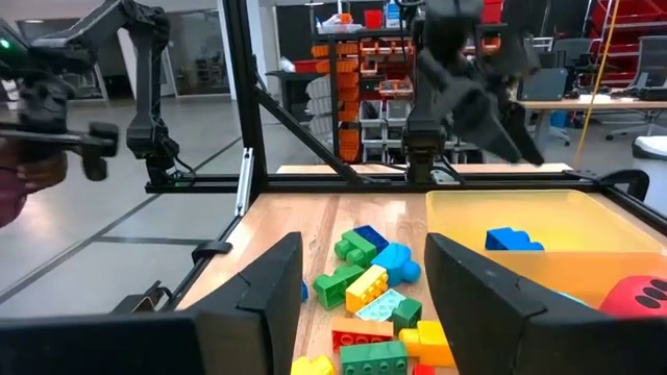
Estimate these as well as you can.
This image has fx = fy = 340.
- What distance is the blue brick at (515,239) from the camera at, in cm?
- Measured from the camera, the blue brick at (515,239) is 48 centimetres away.
- Camera-to-point at (51,209) range, in cm?
- The point at (51,209) lies at roughly 270 centimetres from the camera.
- Judging from the image, how far is the blue brick at (515,239) from the point at (536,102), in cm?
- A string stretched from the blue brick at (515,239) to the point at (536,102) would measure 193 centimetres.
- Please estimate how far the point at (50,194) lies from the point at (330,59). (in cm)
- The point at (330,59) lies at a distance from the point at (50,194) of about 276 centimetres.
- How far away from the viewer does the point at (343,106) sit, in cm?
- The depth at the point at (343,106) is 271 centimetres.
- In this image, which is closer: the point at (50,194) or the point at (536,102)?
- Of the point at (50,194) and the point at (536,102), the lower depth value goes to the point at (536,102).
- Along the viewing direction, how far away is the point at (391,38), in cm?
- The distance between the lens and the point at (391,38) is 230 centimetres.
- how far past the point at (330,59) is the point at (612,74), depth-wise
(in cm)
- The depth gap between the point at (330,59) and the farther point at (612,74) is 110 centimetres.
